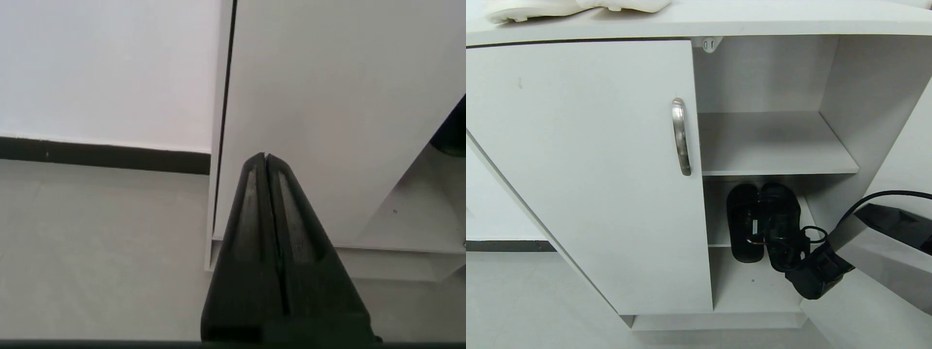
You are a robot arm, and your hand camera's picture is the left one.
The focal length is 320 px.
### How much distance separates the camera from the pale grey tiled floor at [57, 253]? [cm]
approximately 63.1cm

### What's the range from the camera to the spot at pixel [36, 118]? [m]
approximately 0.679m

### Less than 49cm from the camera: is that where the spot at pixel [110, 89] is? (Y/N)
N

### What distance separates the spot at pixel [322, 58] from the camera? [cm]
approximately 29.3cm

